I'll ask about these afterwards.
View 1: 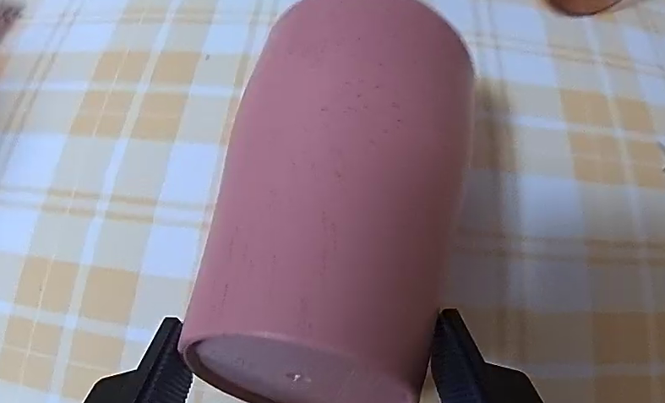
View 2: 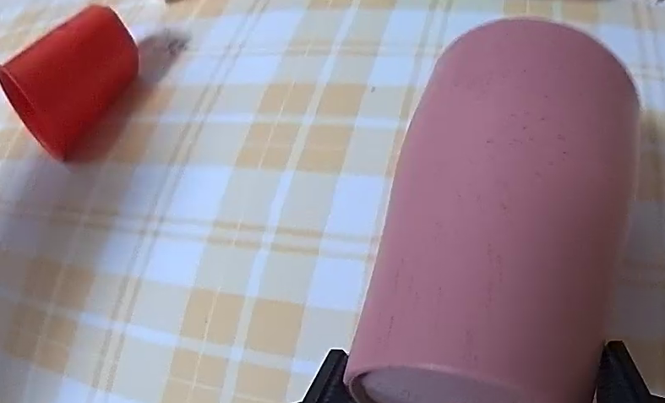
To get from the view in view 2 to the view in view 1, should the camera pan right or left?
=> Right.
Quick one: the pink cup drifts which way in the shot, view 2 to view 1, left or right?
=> Left.
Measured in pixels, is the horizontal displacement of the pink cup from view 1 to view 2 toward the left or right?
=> Right.
